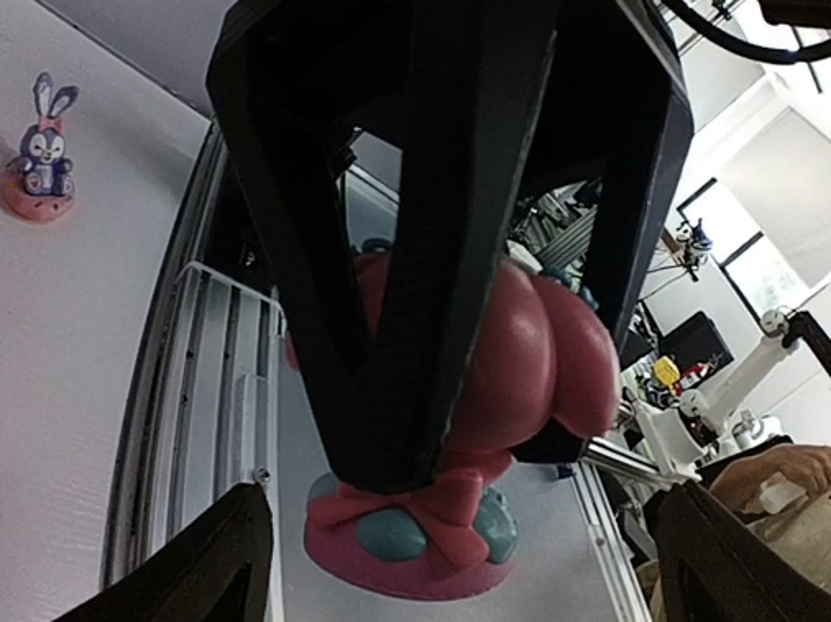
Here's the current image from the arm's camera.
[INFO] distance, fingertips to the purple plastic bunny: 39.7cm
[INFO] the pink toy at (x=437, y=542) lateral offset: 0.4cm to the left
